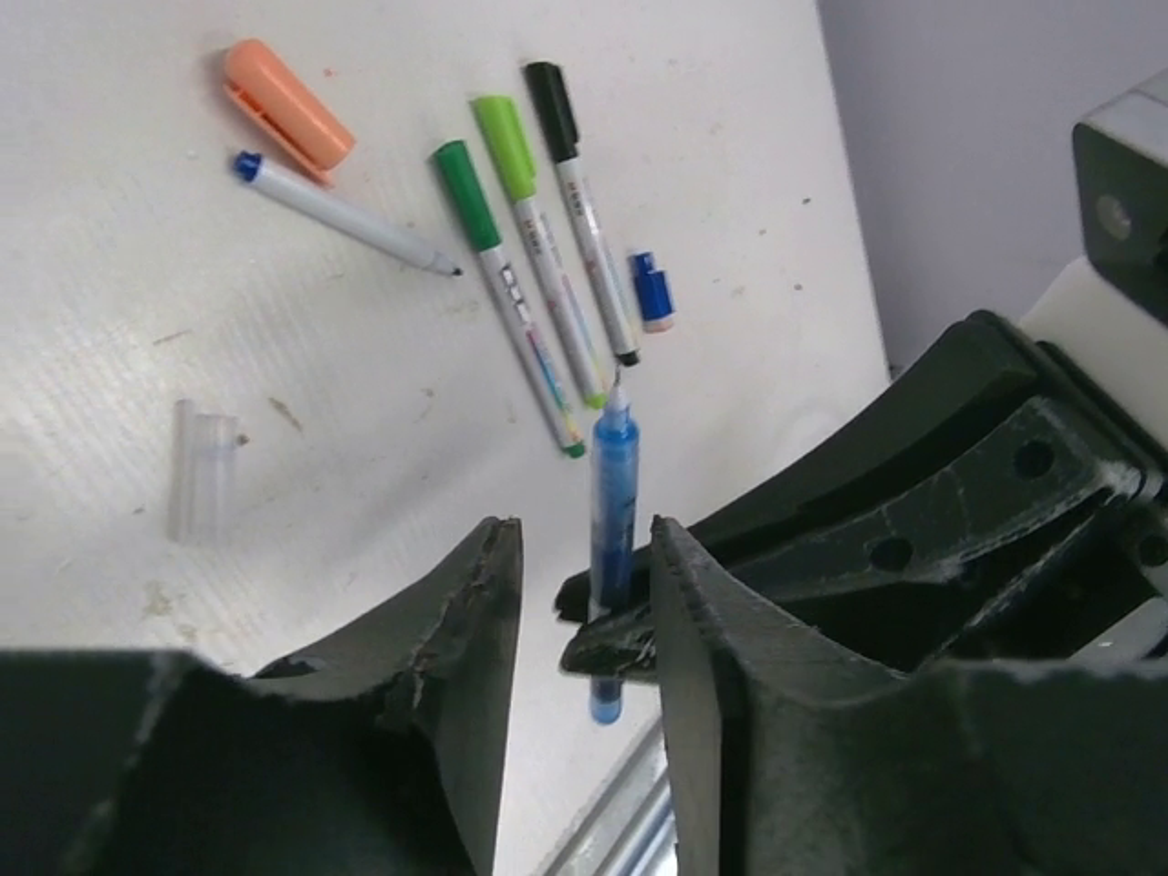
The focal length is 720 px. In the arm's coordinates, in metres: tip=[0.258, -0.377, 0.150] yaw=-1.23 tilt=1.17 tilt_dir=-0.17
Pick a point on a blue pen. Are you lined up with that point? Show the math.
Blue pen: at (614, 437)
Spot straight below the gripper: (585, 532)
Error right in the picture ≈ -0.007 m (as if seen from straight overhead; perspective puts the point's pixel right of the landing spot)
Error up in the picture ≈ 0.019 m
Picture right, in the arm's axes = (cos(yaw), sin(yaw)) = (cos(-1.23), sin(-1.23)) = (0.334, -0.942)
Picture up, in the arm's axes = (-sin(yaw), cos(yaw)) = (0.942, 0.334)
Move = error right × picture right + error up × picture up = -0.007 × (0.334, -0.942) + 0.019 × (0.942, 0.334) = (0.016, 0.013) m
New position = tip + move = (0.258, -0.377) + (0.016, 0.013) = (0.274, -0.364) m
Distance to move = √(0.016² + 0.013²) = 0.021 m
Lined up (within 0.02 m)? 0.021 ≥ 0.02, so no
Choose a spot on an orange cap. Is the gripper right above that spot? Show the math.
Orange cap: at (265, 90)
Spot straight below the gripper: (585, 532)
Error right in the picture ≈ -0.024 m
Error up in the picture ≈ 0.126 m
Picture right, in the arm's axes = (cos(yaw), sin(yaw)) = (cos(-1.23), sin(-1.23)) = (0.334, -0.942)
Picture up, in the arm's axes = (-sin(yaw), cos(yaw)) = (0.942, 0.334)
Move = error right × picture right + error up × picture up = -0.024 × (0.334, -0.942) + 0.126 × (0.942, 0.334) = (0.111, 0.065) m
New position = tip + move = (0.258, -0.377) + (0.111, 0.065) = (0.369, -0.312) m
Distance to move = √(0.111² + 0.065²) = 0.129 m
Lined up (within 0.02 m)? 0.129 ≥ 0.02, so no
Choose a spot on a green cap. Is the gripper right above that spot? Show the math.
Green cap: at (451, 156)
Spot straight below the gripper: (585, 532)
Error right in the picture ≈ 0.050 m (as if seen from straight overhead; perspective puts the point's pixel left of the landing spot)
Error up in the picture ≈ 0.134 m
Picture right, in the arm's axes = (cos(yaw), sin(yaw)) = (cos(-1.23), sin(-1.23)) = (0.334, -0.942)
Picture up, in the arm's axes = (-sin(yaw), cos(yaw)) = (0.942, 0.334)
Move = error right × picture right + error up × picture up = 0.050 × (0.334, -0.942) + 0.134 × (0.942, 0.334) = (0.143, -0.002) m
New position = tip + move = (0.258, -0.377) + (0.143, -0.002) = (0.401, -0.379) m
Distance to move = √(0.143² + (-0.002)²) = 0.143 m
Lined up (within 0.02 m)? 0.143 ≥ 0.02, so no
